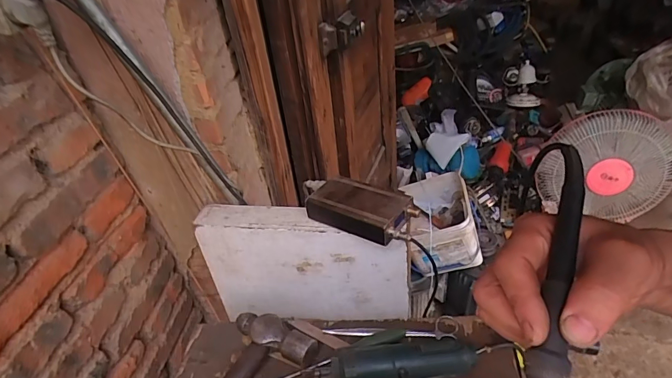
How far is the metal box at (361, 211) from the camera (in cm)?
62.0
